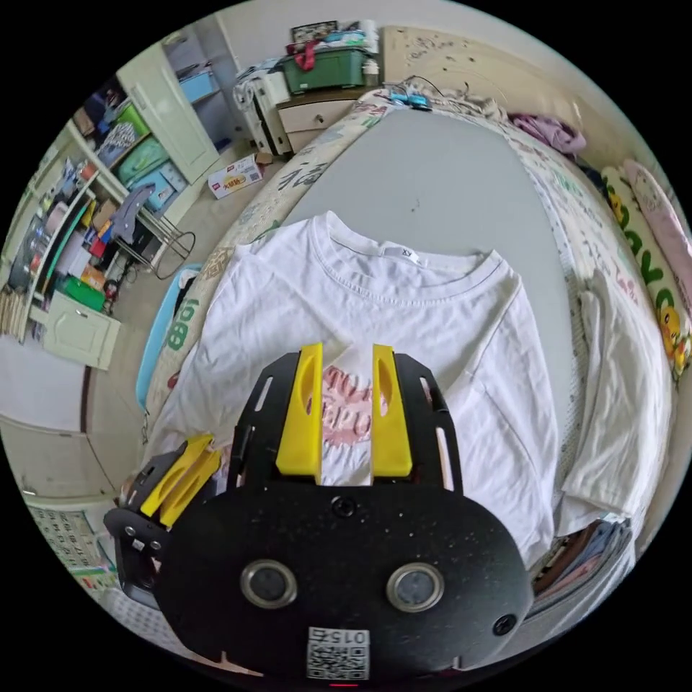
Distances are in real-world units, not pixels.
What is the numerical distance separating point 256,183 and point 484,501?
2037 mm

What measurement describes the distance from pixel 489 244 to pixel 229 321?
392 millimetres

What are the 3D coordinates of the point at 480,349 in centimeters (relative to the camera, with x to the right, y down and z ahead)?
(14.9, 0.1, 19.2)

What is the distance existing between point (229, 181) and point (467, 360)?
6.379 ft

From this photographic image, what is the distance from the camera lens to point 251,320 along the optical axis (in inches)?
9.63

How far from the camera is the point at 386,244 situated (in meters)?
0.248

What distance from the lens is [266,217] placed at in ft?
1.076

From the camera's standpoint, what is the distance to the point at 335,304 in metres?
0.234

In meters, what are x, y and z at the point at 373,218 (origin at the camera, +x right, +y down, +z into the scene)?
(0.046, -0.196, 0.268)

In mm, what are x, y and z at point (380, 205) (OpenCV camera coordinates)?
(60, -231, 275)

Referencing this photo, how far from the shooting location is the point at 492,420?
0.173 meters

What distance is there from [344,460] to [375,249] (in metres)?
0.256

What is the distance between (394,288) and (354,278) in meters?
0.051

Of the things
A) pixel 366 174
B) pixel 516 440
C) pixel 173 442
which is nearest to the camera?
pixel 516 440

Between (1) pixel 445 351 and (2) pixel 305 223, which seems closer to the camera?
(1) pixel 445 351

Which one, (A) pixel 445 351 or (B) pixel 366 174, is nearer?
(A) pixel 445 351

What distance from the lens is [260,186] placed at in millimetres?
1203

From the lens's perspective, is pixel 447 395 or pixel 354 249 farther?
pixel 354 249

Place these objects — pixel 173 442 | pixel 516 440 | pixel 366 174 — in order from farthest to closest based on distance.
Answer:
pixel 366 174
pixel 173 442
pixel 516 440

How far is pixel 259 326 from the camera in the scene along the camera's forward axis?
0.241 meters

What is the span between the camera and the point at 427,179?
0.943 ft

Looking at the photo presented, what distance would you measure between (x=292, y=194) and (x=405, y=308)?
336mm

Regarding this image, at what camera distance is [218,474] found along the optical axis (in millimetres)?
198
